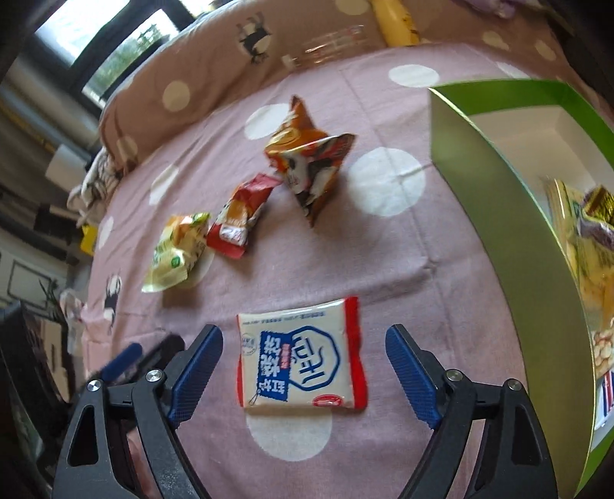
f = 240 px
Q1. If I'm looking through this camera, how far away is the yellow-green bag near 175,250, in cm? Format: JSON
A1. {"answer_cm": 20.3}

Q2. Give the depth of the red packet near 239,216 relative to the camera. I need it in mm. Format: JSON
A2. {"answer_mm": 200}

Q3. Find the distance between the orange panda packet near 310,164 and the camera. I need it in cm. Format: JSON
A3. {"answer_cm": 15.4}

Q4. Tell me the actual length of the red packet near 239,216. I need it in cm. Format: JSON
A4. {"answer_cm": 8.2}

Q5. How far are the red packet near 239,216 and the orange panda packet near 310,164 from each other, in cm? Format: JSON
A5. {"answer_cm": 8.2}

